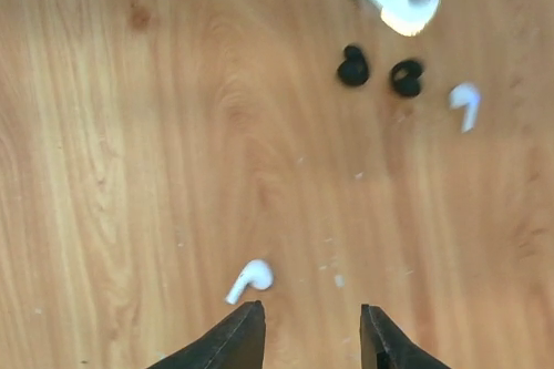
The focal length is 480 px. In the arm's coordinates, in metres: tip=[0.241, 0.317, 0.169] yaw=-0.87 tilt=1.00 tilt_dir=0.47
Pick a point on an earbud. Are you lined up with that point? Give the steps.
Earbud: pixel (255, 277)
Where the gripper would land if lowered straight down: (243, 306)
Gap right in the image: about 0.006 m
Gap up in the image: about 0.018 m
Image right, in the arm's axes = (cos(yaw), sin(yaw)) = (cos(-0.87), sin(-0.87)) = (0.645, -0.764)
Image up, in the arm's axes = (-sin(yaw), cos(yaw)) = (0.764, 0.645)
Move = gap right * image right + gap up * image up = 0.006 * (0.645, -0.764) + 0.018 * (0.764, 0.645) = (0.018, 0.007) m
Goal = tip + move = (0.241, 0.317) + (0.018, 0.007) = (0.259, 0.324) m
Length of the move = sqrt(0.018^2 + 0.007^2) = 0.019 m
Lined up (within 0.02 m)? 0.019 < 0.02, so yes
